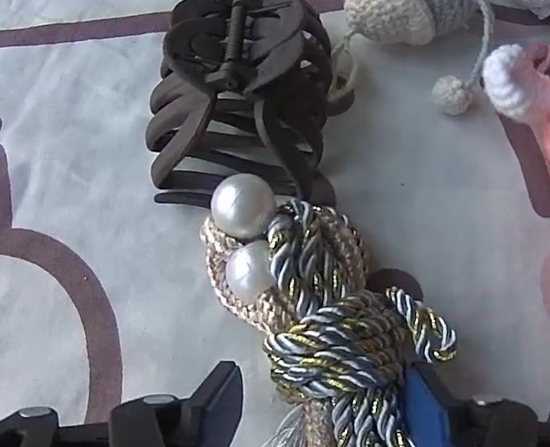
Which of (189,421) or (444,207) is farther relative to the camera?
(444,207)

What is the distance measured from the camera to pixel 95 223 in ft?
0.66

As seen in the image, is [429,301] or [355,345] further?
[429,301]

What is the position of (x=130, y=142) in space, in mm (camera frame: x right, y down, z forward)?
(-56, -31, 211)

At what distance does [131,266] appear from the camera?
0.19 m

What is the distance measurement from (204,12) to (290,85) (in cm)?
4.0

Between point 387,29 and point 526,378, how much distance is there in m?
0.14

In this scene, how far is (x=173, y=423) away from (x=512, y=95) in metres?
0.14

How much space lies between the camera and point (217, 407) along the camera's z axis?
4.50 inches

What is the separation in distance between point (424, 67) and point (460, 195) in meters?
0.06

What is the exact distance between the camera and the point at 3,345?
18.4 cm

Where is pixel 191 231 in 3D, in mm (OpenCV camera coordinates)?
(-29, 3, 198)

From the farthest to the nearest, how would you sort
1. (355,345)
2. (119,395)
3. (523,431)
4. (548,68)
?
(548,68) → (119,395) → (355,345) → (523,431)

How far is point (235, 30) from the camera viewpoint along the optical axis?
0.17 meters

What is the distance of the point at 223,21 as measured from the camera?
18.1 centimetres

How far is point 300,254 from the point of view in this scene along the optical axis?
148 millimetres

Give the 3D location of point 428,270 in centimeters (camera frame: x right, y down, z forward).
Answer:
(5.3, 1.6, 19.1)

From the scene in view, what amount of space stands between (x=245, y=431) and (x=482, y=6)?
172 millimetres

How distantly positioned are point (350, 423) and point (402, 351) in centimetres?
2.4

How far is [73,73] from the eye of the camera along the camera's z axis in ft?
0.74

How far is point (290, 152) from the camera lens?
178 millimetres

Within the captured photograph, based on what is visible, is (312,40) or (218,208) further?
(312,40)

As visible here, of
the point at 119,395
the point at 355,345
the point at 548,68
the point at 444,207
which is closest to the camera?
the point at 355,345
